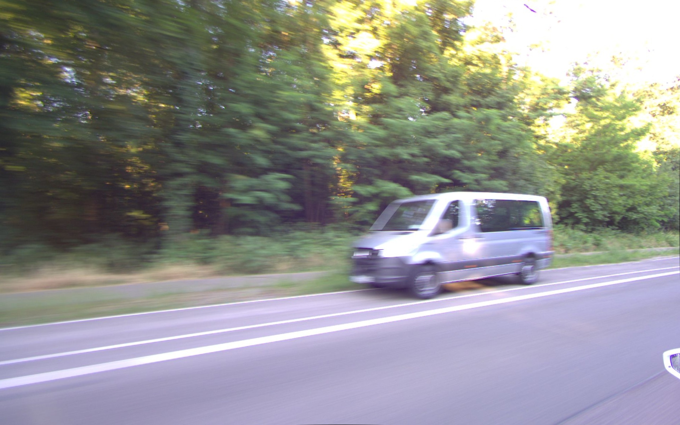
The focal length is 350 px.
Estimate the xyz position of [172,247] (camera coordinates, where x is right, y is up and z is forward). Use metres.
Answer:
(-5.63, -1.01, 11.55)

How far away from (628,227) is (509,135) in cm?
1966

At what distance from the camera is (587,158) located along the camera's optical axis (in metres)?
25.8

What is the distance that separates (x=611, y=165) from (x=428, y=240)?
26.4 meters

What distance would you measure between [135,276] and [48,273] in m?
1.88

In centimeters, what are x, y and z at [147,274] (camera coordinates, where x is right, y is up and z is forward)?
(-552, -161, 985)

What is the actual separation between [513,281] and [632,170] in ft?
93.1

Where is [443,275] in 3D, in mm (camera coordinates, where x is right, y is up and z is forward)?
(2170, -1251, 7527)

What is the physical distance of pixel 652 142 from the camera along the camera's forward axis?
37684 mm

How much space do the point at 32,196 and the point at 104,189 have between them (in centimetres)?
330

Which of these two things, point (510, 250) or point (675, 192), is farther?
point (675, 192)

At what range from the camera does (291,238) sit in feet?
45.7

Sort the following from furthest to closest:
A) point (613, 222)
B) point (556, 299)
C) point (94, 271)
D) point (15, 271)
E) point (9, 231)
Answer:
point (613, 222) > point (9, 231) > point (94, 271) > point (15, 271) > point (556, 299)

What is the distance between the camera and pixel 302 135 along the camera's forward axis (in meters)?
15.8

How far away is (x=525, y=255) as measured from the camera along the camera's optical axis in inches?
360

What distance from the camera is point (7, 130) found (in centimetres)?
861

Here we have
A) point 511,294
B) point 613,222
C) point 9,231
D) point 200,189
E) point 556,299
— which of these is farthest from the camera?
point 613,222

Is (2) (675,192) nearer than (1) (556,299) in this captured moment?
No

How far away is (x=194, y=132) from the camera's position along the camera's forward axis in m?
11.7

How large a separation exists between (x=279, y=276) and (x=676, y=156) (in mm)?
48604

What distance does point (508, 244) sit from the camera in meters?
8.73

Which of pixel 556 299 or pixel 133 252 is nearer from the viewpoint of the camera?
pixel 556 299

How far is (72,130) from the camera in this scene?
9926 millimetres
